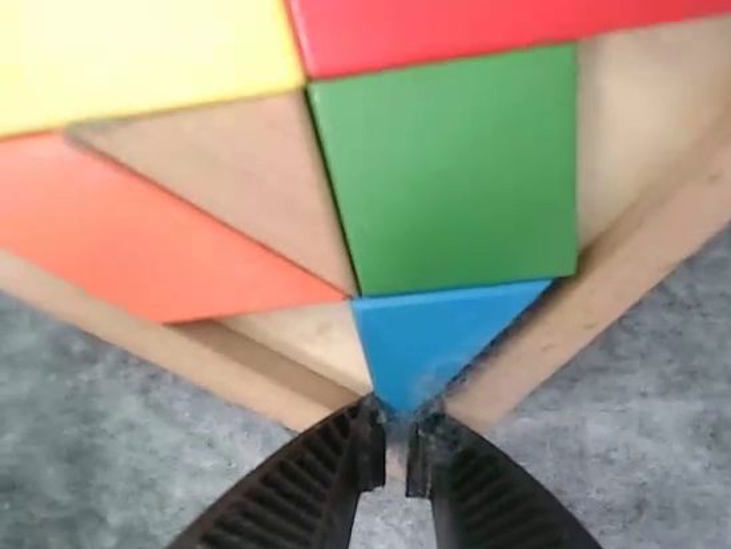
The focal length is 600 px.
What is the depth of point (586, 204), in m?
0.103
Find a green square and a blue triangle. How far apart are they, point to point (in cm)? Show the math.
Green square: at (450, 156), depth ≈ 9.4 cm
Blue triangle: at (421, 339), depth ≈ 11.6 cm
Gap across the image ≈ 2.9 cm
Depth gap = 11.6 - 9.4 = 2.2 cm
Straight-line distance = √(gap across the image² + depth gap²) = √(2.9² + 2.2²) = 3.6 cm
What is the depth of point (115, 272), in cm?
11.2
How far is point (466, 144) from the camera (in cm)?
9.2
